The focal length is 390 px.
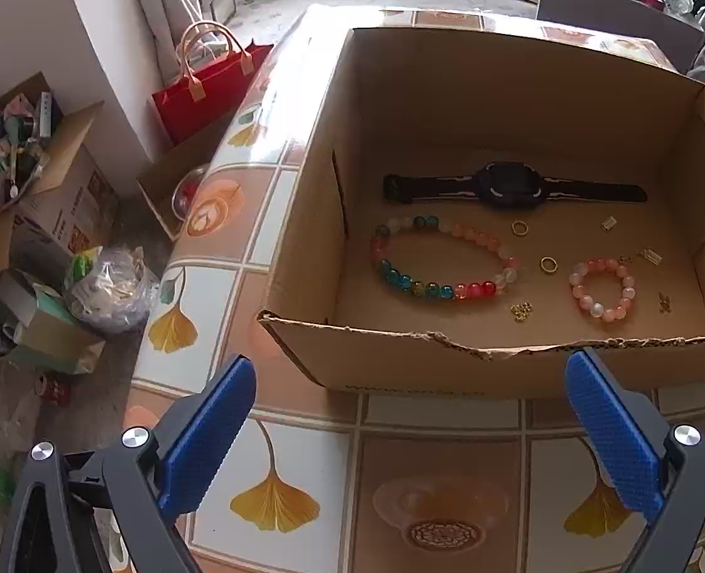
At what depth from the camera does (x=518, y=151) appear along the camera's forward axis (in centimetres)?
29.5

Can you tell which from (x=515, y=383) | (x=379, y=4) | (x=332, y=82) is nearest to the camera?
(x=515, y=383)

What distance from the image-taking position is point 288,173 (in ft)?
1.034

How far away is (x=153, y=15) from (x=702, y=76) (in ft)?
6.328

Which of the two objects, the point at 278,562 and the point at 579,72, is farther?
the point at 579,72

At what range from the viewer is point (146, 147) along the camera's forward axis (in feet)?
2.826

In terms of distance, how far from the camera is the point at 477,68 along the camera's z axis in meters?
0.236

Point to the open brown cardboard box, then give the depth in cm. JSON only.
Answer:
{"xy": [538, 116], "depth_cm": 26.0}

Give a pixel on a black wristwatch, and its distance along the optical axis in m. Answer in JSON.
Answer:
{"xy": [508, 190], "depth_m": 0.263}

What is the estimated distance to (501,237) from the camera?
26.1 centimetres

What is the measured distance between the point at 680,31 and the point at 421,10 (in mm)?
939

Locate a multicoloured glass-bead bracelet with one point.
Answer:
(443,264)

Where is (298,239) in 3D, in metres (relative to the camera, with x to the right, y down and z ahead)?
(-0.022, -0.019, 0.155)

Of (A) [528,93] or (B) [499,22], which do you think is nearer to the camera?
(A) [528,93]

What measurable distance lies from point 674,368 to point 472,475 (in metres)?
0.126

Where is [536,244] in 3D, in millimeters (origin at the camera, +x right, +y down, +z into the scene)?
(132, -29, 255)

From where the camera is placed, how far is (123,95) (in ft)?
2.385

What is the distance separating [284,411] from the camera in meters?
0.224

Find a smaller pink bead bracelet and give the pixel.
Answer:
(603,289)

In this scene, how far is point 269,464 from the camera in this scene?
20.9 centimetres

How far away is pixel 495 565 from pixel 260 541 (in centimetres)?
13.4
